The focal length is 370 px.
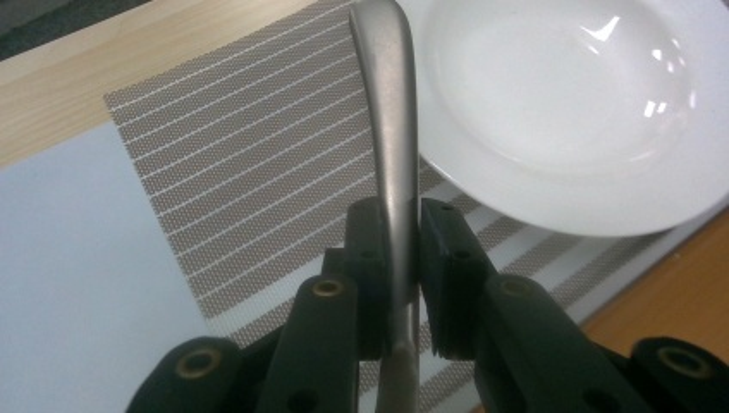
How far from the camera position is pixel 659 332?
18.3 centimetres

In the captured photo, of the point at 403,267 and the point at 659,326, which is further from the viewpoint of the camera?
the point at 659,326

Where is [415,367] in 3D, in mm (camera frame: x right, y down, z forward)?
(12, 39, 91)

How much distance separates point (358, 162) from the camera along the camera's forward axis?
0.694ft

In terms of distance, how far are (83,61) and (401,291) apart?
28.2 cm

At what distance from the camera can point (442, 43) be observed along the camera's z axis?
22.3 cm

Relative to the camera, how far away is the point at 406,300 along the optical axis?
3.53 inches

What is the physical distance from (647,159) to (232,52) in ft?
0.808

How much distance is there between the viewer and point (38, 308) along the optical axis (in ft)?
0.585

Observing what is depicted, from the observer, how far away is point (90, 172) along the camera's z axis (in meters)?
0.203

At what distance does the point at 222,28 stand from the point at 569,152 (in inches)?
9.56

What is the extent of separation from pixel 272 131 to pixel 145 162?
7.2cm

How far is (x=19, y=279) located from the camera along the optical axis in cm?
18.2

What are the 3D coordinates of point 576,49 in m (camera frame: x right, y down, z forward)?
(0.136, -0.101, 0.237)

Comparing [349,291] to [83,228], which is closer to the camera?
[349,291]

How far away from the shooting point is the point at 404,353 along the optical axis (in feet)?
0.295

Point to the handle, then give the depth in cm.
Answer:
[391, 145], 9.4 cm

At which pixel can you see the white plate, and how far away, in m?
(569, 112), 0.222 m

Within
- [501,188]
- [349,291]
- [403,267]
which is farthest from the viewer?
[501,188]
